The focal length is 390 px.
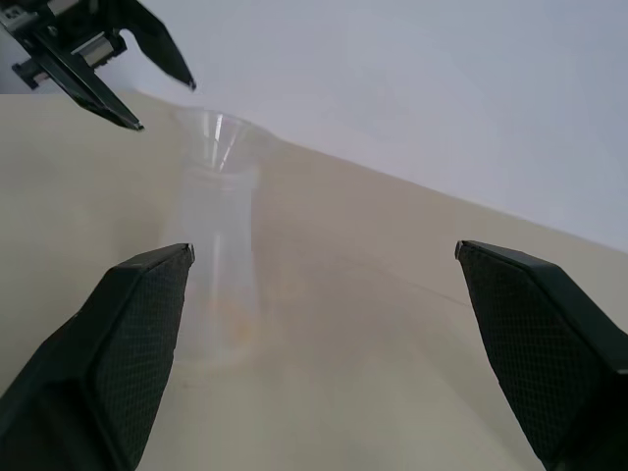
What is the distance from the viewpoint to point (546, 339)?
0.07 meters

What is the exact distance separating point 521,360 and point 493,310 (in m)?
0.01

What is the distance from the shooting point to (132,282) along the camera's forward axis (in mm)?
69

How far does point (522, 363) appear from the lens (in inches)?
2.86

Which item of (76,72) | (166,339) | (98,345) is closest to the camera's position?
(98,345)

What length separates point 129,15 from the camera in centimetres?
22.3

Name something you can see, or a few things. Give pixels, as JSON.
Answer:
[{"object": "funnel", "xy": [219, 140]}]

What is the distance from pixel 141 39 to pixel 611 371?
0.887ft

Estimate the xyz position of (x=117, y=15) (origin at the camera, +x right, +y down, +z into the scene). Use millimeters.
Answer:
(-111, -127, 221)

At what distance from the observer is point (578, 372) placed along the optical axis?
60 mm

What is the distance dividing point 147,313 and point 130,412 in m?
0.02

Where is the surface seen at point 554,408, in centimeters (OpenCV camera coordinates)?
(4.2, 2.9, 6.5)

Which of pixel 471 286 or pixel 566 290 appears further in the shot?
pixel 471 286

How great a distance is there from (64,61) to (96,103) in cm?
2.5

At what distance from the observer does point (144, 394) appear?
0.229 feet

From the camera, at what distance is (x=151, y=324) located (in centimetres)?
7.3

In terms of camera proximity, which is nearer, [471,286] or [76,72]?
[471,286]

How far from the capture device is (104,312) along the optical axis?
0.06 metres
